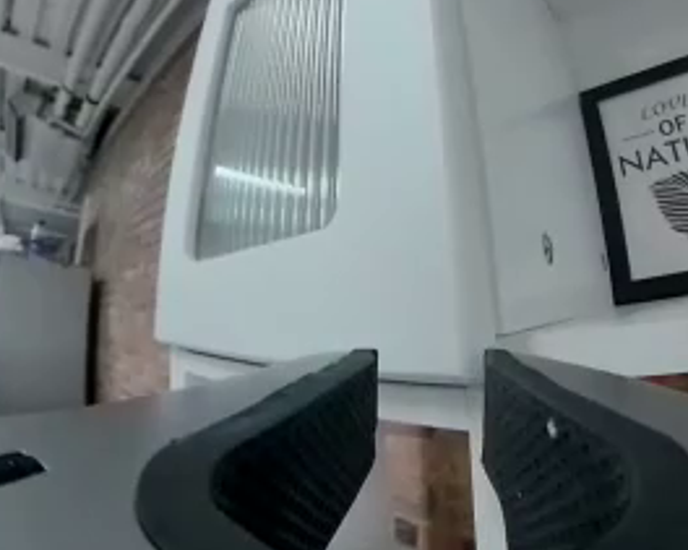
Measured point to point, the door at pixel column 287, row 102 and pixel column 454, row 332 are 0.172m apart.
In camera coordinates, the door at pixel column 287, row 102 has a depth of 0.222m.
The estimated depth of pixel column 496, row 82 from the camera is 0.155m.
The camera sees pixel column 384, row 105 at a depth of 0.142m.
The camera is separated from pixel column 545, row 6 by 0.283m.
